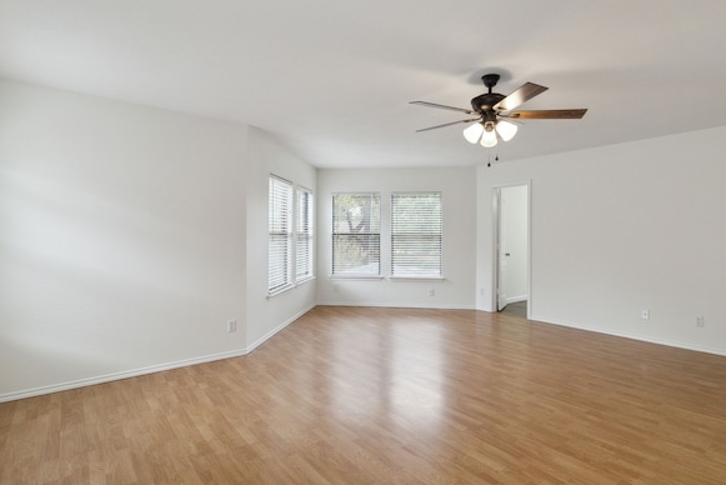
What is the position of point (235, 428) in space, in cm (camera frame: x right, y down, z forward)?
(-90, 133, 257)

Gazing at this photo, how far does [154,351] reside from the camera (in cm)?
365

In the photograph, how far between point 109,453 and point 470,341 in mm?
3773

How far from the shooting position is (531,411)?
274 centimetres

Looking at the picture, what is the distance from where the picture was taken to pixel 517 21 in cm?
205

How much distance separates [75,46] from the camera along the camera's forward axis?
97.8 inches

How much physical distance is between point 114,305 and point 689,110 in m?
5.94

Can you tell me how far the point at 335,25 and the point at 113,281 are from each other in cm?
302

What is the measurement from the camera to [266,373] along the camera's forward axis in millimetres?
3592

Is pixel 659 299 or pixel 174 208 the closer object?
pixel 174 208

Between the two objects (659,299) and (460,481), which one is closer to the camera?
(460,481)

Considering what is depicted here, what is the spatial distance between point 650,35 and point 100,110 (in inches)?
172

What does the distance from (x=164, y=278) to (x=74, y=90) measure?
183 centimetres

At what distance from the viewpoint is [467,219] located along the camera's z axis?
6486mm

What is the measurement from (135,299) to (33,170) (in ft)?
4.48

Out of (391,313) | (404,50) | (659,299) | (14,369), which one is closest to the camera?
(404,50)

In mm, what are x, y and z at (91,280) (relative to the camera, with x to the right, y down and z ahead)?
(-2462, 348, 3332)

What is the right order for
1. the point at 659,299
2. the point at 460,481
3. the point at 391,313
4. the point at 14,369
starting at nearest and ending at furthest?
the point at 460,481
the point at 14,369
the point at 659,299
the point at 391,313

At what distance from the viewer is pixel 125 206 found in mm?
3468

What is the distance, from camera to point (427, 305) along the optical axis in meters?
6.63

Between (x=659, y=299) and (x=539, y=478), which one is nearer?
(x=539, y=478)

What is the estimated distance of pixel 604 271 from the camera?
4.94 m

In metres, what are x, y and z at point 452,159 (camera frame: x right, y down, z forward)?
(1.50, -1.38, 5.85)
